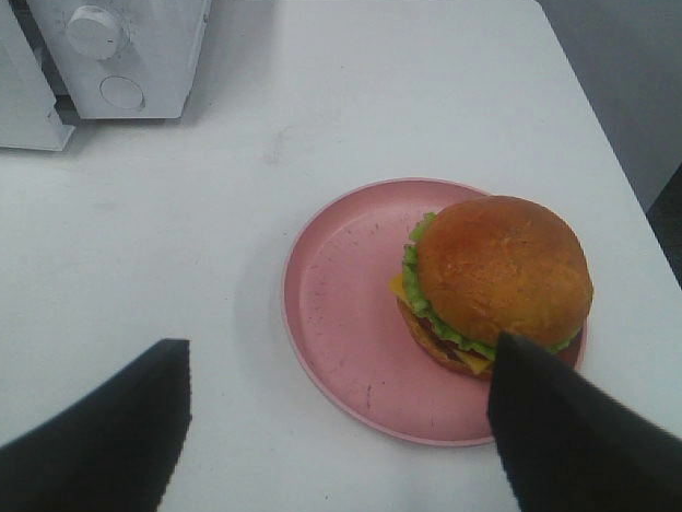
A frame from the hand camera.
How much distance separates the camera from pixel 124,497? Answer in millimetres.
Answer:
88 mm
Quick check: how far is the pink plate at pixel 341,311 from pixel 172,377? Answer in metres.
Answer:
0.293 m
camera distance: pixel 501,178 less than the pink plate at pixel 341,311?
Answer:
No
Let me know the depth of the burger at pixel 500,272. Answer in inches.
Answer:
12.2 in
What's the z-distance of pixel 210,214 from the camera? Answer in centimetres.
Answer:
45.8 cm
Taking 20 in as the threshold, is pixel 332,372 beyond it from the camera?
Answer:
No
